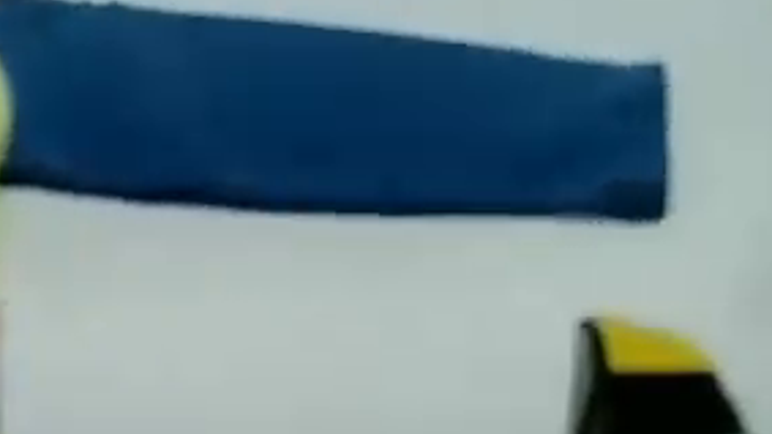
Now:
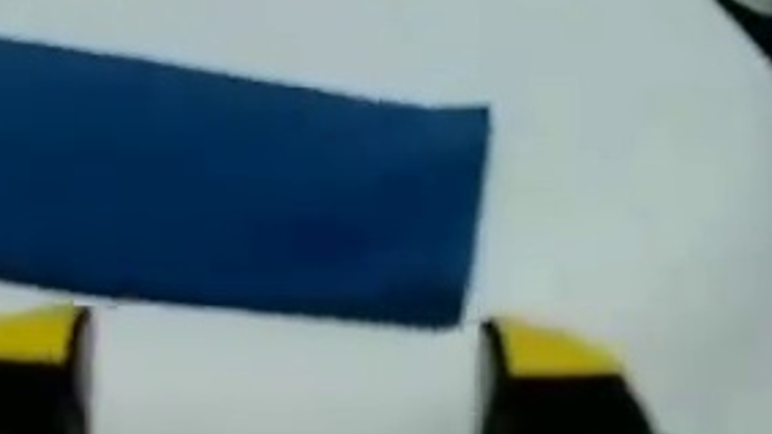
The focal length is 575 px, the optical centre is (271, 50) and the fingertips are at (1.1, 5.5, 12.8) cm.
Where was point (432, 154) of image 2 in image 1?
[623, 101]
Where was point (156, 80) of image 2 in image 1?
[383, 46]
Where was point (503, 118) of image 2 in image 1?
[674, 77]
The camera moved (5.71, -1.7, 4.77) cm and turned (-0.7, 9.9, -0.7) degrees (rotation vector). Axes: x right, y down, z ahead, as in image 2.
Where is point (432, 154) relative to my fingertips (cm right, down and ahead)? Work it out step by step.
Same point in image 1: (623, 101)
Lens distortion: too large to triangulate
Depth: about 19.5 cm
Right of the camera: about 5.7 cm
Down from the camera: about 3.7 cm
From the fingertips = (right, down, depth) - fingertips = (5.7, 3.7, 19.5) - (1.1, 5.5, 12.8) = (4.6, -1.8, 6.7) cm
Would the fingertips close on that exact spot? no
